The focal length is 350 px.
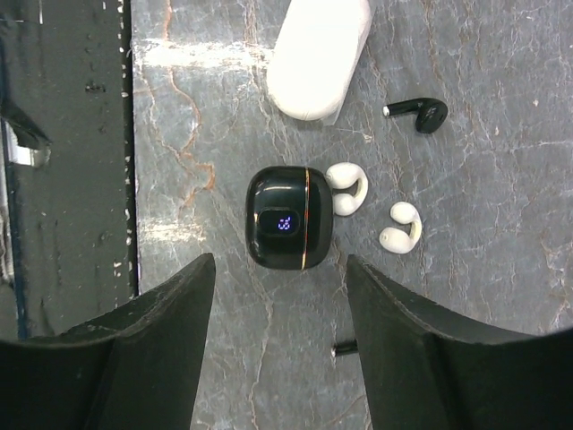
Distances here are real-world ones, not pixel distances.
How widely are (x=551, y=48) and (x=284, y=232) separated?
176 mm

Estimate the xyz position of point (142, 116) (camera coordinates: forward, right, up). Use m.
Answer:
(0.181, -0.074, 0.052)

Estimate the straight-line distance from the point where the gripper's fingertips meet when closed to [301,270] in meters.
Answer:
0.052

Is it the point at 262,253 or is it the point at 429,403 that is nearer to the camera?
the point at 429,403

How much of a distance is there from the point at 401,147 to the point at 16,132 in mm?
200

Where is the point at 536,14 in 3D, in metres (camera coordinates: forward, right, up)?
(0.185, 0.134, 0.107)

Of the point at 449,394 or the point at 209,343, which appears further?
the point at 209,343

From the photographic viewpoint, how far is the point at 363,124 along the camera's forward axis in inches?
7.40

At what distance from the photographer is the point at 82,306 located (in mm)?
192

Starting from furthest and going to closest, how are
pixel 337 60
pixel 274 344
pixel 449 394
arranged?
pixel 274 344 → pixel 337 60 → pixel 449 394

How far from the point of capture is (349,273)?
0.143 meters

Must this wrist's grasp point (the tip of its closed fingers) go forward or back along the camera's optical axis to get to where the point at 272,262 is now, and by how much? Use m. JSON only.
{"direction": "forward", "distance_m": 0.026}

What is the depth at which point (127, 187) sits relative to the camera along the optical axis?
18.5 centimetres

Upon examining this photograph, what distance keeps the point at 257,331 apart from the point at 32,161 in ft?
0.493

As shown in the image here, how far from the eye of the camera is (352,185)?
190mm

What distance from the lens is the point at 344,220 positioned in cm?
19.6

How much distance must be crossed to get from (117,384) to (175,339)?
0.033 m

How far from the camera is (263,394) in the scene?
8.22 inches

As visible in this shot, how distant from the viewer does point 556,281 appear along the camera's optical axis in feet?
0.687

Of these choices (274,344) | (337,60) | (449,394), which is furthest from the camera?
(274,344)

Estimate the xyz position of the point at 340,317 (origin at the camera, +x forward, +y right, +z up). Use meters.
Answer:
(0.204, 0.033, -0.059)

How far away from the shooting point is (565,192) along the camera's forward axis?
0.659 ft

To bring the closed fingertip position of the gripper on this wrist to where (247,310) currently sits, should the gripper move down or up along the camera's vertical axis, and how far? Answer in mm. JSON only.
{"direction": "down", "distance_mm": 33}

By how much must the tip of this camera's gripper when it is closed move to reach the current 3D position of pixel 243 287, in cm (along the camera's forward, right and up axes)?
(4.9, -2.2, -2.0)

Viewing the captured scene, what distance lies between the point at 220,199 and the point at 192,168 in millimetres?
22

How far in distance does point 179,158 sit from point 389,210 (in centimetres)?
11.8

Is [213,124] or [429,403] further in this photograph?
[213,124]
